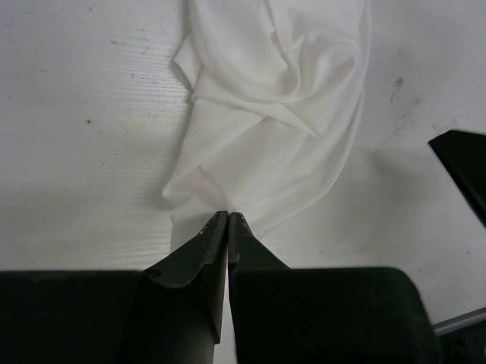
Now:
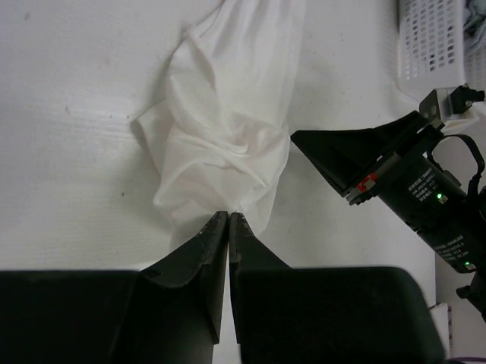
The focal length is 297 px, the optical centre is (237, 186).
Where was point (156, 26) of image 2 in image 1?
out of view
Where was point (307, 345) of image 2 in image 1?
on the gripper
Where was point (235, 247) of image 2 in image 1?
on the gripper
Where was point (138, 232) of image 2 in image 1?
[110, 174]
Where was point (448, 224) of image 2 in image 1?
out of view
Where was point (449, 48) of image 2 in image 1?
out of view
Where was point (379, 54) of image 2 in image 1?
out of view
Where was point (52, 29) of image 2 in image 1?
out of view
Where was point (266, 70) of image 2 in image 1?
out of view
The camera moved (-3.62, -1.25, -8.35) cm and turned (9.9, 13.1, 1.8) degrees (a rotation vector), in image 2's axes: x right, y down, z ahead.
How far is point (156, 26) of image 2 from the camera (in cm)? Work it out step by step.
Same point in image 1: out of view, so can't triangulate
Depth ≈ 25.6 cm
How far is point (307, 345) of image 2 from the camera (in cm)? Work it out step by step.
Same point in image 1: it moves with the camera, so can't triangulate
Depth ≈ 2.9 cm
